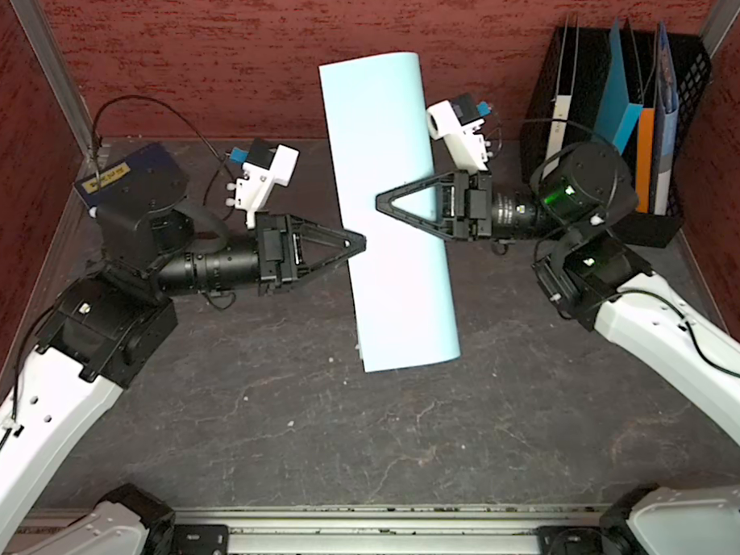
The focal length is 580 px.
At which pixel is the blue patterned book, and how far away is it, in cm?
(665, 111), 86.7 cm
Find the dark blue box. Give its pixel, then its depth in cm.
(146, 185), 46.6 cm
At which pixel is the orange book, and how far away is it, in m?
(644, 161), 0.937 m
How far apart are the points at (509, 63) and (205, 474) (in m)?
0.871
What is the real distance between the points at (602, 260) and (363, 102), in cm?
27.4
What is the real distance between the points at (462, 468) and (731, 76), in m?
0.803
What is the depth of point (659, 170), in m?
0.941
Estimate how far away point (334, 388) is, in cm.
89.8
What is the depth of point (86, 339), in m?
0.451
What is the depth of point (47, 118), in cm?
111.5
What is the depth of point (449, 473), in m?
0.825
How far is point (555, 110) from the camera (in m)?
0.895
